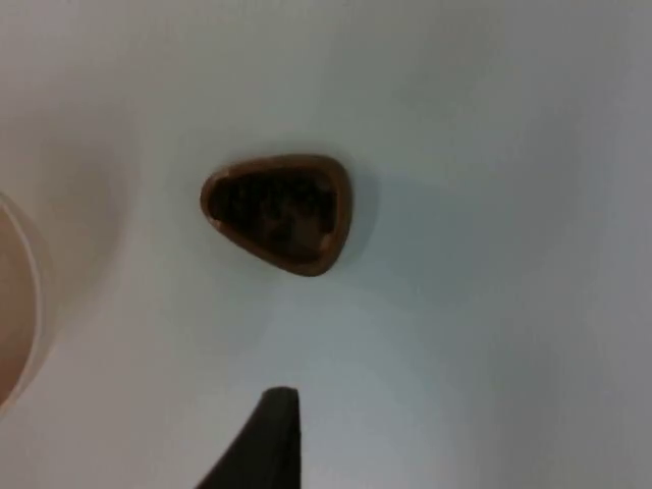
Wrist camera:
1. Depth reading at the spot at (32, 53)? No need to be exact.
The distance from the camera to the spot at (32, 53) is 420 millimeters.
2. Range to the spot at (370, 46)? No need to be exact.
Relative to the camera, the spot at (370, 46) sits at a depth of 400 millimeters.
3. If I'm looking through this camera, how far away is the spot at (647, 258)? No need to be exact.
The camera's distance to the spot at (647, 258) comes out to 383 millimeters.
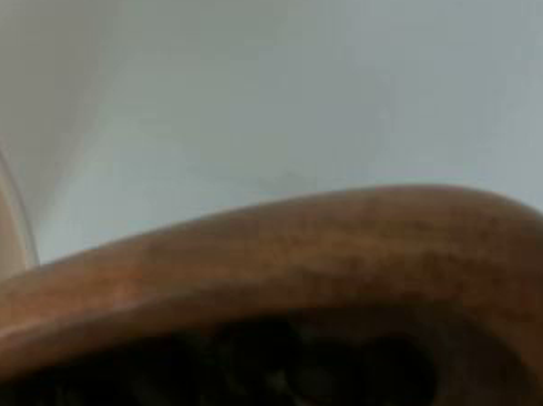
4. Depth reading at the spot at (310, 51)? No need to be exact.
The distance from the camera to the spot at (310, 51) is 527 millimeters.
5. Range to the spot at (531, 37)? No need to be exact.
Relative to the camera, the spot at (531, 37) sits at a depth of 529 millimeters.
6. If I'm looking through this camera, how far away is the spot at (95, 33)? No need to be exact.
The camera's distance to the spot at (95, 33) comes out to 523 millimeters.
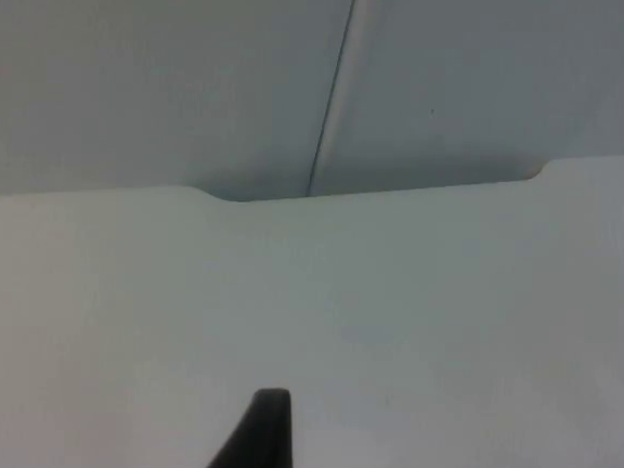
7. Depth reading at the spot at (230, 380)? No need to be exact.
The distance from the camera to the spot at (230, 380) is 510 millimeters.
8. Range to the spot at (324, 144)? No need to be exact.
Relative to the camera, the spot at (324, 144) sits at a depth of 642 millimeters.
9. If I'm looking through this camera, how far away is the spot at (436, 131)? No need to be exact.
The camera's distance to the spot at (436, 131) comes out to 672 millimeters.
